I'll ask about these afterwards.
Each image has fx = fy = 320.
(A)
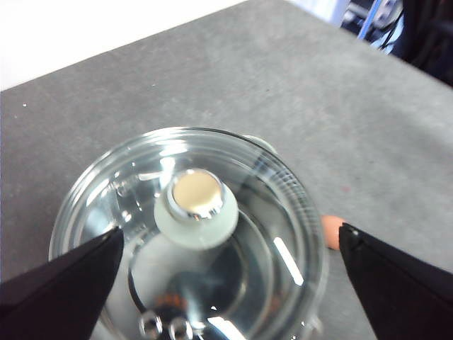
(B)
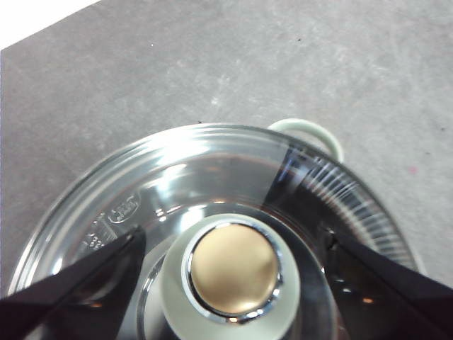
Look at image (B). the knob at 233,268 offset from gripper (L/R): right 0.1 cm
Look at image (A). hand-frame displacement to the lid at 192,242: left 3.2 cm, down 7.4 cm, forward 10.9 cm
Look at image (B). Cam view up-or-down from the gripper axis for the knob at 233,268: down
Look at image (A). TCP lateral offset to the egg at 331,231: right 13.8 cm
